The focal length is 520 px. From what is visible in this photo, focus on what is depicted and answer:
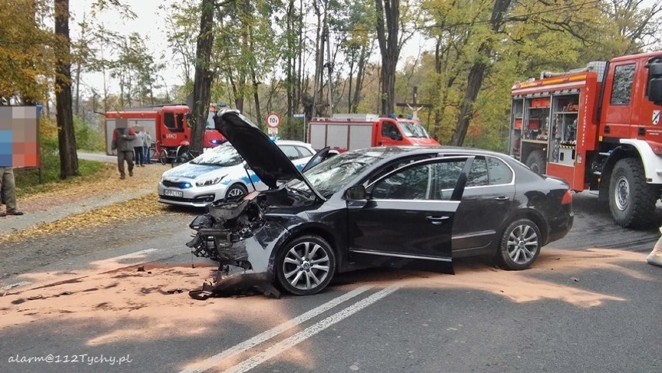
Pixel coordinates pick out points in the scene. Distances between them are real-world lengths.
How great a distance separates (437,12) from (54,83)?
22148 millimetres

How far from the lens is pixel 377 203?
542 cm

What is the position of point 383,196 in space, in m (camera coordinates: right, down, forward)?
(0.56, 0.11, 5.49)

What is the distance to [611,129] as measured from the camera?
948 centimetres

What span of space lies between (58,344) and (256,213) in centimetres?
216

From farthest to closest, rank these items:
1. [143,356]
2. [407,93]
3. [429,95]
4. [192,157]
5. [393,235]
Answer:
1. [407,93]
2. [429,95]
3. [192,157]
4. [393,235]
5. [143,356]

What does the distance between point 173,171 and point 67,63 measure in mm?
5561

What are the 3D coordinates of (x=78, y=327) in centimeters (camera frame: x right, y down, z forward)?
(-210, 117, 430)

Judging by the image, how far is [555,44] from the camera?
26141 mm

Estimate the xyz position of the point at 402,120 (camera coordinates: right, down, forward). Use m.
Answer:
(2.75, -2.57, 19.97)

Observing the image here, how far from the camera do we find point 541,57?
26875mm

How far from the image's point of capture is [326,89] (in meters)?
47.3

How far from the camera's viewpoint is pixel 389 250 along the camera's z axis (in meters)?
5.45

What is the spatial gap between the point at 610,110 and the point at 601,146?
0.75 m

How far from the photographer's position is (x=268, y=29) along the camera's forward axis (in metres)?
21.8

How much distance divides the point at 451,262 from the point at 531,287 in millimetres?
889

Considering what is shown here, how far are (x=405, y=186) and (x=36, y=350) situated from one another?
3.68 m

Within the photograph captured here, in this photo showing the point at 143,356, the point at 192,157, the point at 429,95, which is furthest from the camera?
the point at 429,95

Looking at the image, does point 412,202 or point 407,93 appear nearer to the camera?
point 412,202

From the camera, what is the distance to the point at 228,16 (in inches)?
906

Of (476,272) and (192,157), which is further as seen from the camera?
(192,157)

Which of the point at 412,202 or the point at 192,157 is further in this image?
the point at 192,157

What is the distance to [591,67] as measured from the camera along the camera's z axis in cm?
1008
